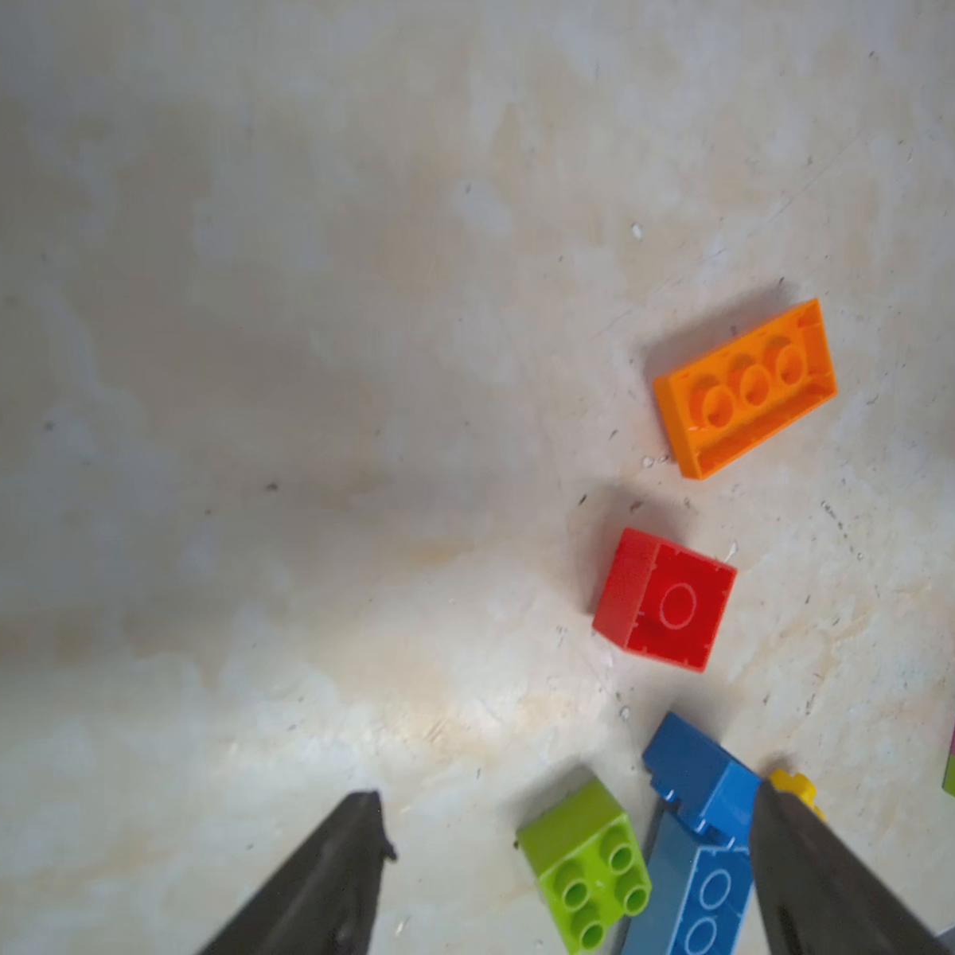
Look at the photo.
**pointing at the orange top brick at pixel x=752, y=386: required horizontal and vertical move**
Right by 6.4 cm; up by 4.2 cm

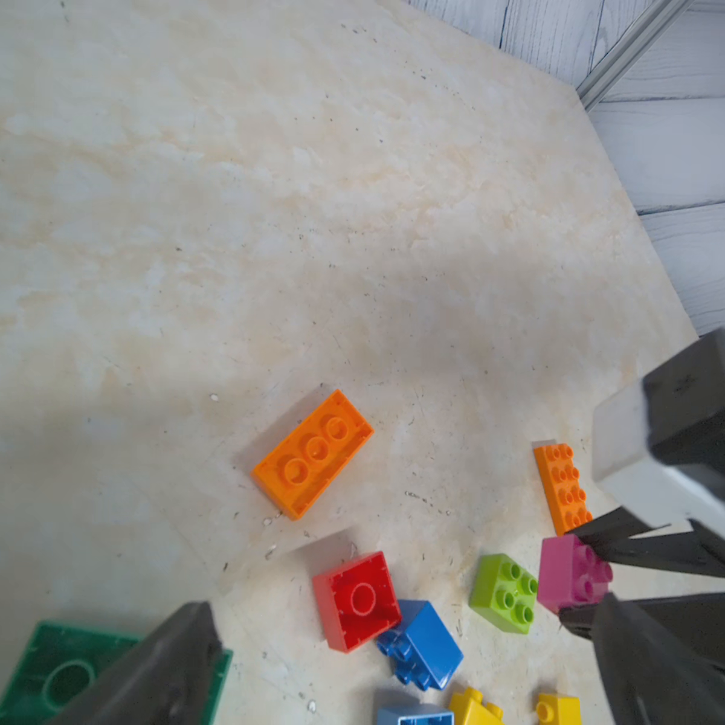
**pointing at the blue brick at pixel x=420, y=645: required horizontal and vertical move**
Right by 1.1 cm; down by 9.5 cm

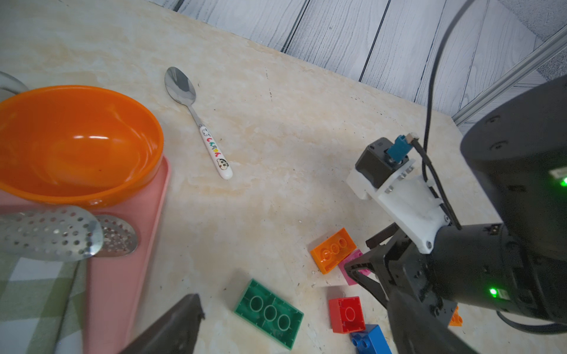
**pointing at the green brick at pixel x=260, y=307: required horizontal and vertical move**
Left by 2.9 cm; down by 9.5 cm

